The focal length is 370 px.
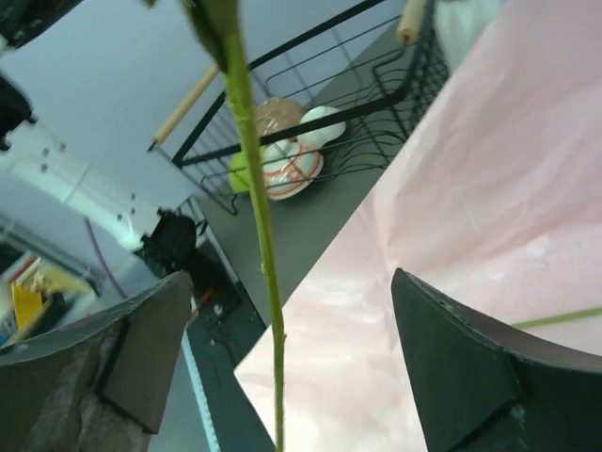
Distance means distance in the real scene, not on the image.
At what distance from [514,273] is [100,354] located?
14.78 inches

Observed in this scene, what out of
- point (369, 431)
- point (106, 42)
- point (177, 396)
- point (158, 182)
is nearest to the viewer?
point (369, 431)

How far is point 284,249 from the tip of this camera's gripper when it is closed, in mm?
425

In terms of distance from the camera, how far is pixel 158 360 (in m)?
0.113

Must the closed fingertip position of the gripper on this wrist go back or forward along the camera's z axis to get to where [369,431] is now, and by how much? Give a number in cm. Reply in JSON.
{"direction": "forward", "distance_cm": 19.7}

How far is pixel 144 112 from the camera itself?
2.448 ft

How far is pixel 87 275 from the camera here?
827 mm

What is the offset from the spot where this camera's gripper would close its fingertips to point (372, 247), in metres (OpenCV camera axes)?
(0.082, 0.000, 0.255)

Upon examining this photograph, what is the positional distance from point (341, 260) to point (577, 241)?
227mm

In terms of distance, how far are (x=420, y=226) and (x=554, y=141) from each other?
13.9cm

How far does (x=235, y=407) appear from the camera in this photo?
443 mm

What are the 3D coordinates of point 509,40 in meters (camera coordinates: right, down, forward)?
(0.176, -0.159, 0.307)

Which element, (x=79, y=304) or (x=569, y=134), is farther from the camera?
(x=79, y=304)

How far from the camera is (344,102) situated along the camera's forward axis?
0.720 meters

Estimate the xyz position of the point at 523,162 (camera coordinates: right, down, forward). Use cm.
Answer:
(20.7, -6.2, 33.9)

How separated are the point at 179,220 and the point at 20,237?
419 mm

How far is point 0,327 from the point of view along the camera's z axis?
2.734 feet

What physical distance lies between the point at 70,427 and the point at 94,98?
775 millimetres

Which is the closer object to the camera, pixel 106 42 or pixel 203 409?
pixel 203 409

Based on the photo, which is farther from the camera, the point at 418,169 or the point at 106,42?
the point at 106,42

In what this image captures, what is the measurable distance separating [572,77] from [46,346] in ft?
1.311

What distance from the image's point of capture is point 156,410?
11.3 cm

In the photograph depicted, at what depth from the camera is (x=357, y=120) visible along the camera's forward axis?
2.160 feet

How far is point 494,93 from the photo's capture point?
325mm

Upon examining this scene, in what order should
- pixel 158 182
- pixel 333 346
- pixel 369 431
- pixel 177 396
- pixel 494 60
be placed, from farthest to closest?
pixel 158 182, pixel 177 396, pixel 333 346, pixel 369 431, pixel 494 60

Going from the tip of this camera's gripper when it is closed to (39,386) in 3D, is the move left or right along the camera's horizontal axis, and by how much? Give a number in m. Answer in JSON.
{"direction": "left", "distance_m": 0.040}

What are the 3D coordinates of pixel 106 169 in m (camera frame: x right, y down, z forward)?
(-0.406, -0.126, 0.765)
